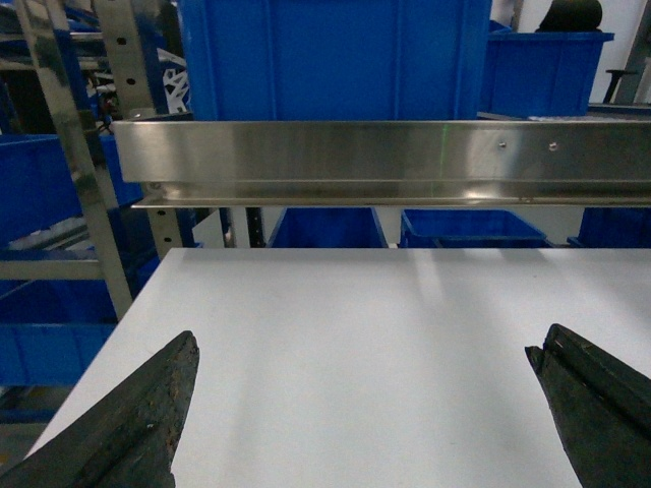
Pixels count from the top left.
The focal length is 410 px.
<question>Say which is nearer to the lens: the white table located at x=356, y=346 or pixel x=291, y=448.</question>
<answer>pixel x=291, y=448</answer>
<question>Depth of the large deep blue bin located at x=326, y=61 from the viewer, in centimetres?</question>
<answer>44.2 centimetres</answer>
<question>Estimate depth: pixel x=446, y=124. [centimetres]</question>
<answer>45.0 centimetres</answer>
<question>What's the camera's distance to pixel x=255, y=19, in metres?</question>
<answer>0.428 metres</answer>
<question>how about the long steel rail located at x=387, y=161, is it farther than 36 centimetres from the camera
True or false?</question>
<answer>true</answer>
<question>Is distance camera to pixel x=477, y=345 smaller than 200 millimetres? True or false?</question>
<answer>false</answer>
